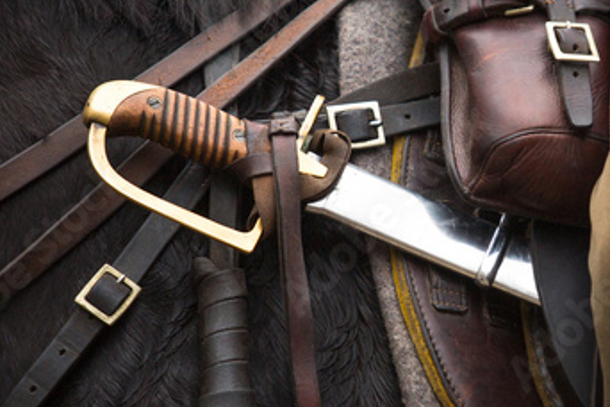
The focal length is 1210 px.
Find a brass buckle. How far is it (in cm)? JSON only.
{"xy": [95, 282], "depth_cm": 67.3}
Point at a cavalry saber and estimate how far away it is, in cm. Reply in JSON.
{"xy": [337, 204], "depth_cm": 69.5}
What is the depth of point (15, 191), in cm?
68.5
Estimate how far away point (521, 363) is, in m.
0.71
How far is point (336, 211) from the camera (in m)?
0.69
